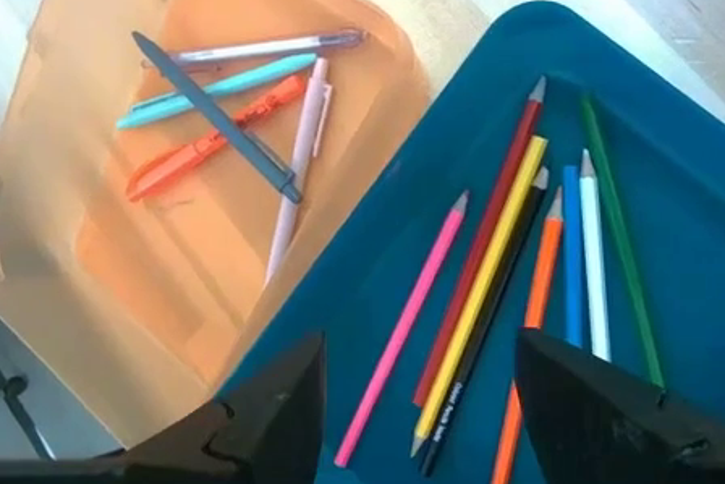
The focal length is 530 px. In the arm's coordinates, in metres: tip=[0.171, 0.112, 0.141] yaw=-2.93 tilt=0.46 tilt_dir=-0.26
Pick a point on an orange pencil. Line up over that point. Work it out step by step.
Orange pencil: pixel (554, 219)
Where the gripper would land: (520, 251)
Error right in the image ≈ 0.014 m
Error up in the image ≈ 0.016 m
Image right, in the arm's axes = (cos(yaw), sin(yaw)) = (cos(-2.93), sin(-2.93)) = (-0.978, -0.210)
Image up, in the arm's axes = (-sin(yaw), cos(yaw)) = (0.210, -0.978)
Move = error right * image right + error up * image up = 0.014 * (-0.978, -0.210) + 0.016 * (0.210, -0.978) = (-0.010, -0.019) m
New position = tip + move = (0.171, 0.112) + (-0.010, -0.019) = (0.161, 0.093) m
Length of the move = sqrt((-0.010)^2 + (-0.019)^2) = 0.021 m
Lined up before moving (within 0.02 m)? 0.021 >= 0.02, so no
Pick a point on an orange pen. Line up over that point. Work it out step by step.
Orange pen: pixel (162, 170)
Where the gripper would land: (520, 251)
Error right in the image ≈ -0.218 m
Error up in the image ≈ 0.039 m
Image right, in the arm's axes = (cos(yaw), sin(yaw)) = (cos(-2.93), sin(-2.93)) = (-0.978, -0.210)
Image up, in the arm's axes = (-sin(yaw), cos(yaw)) = (0.210, -0.978)
Move = error right * image right + error up * image up = -0.218 * (-0.978, -0.210) + 0.039 * (0.210, -0.978) = (0.221, 0.008) m
New position = tip + move = (0.171, 0.112) + (0.221, 0.008) = (0.392, 0.120) m
Length of the move = sqrt(0.221^2 + 0.008^2) = 0.221 m
Lined up before moving (within 0.02 m)? 0.221 >= 0.02, so no
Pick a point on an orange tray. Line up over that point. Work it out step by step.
Orange tray: pixel (118, 280)
Where the gripper would land: (520, 251)
Error right in the image ≈ -0.265 m
Error up in the image ≈ -0.036 m
Image right, in the arm's axes = (cos(yaw), sin(yaw)) = (cos(-2.93), sin(-2.93)) = (-0.978, -0.210)
Image up, in the arm's axes = (-sin(yaw), cos(yaw)) = (0.210, -0.978)
Move = error right * image right + error up * image up = -0.265 * (-0.978, -0.210) + (-0.036) * (0.210, -0.978) = (0.252, 0.091) m
New position = tip + move = (0.171, 0.112) + (0.252, 0.091) = (0.423, 0.203) m
Length of the move = sqrt(0.252^2 + 0.091^2) = 0.268 m
Lined up before moving (within 0.02 m)? 0.268 >= 0.02, so no
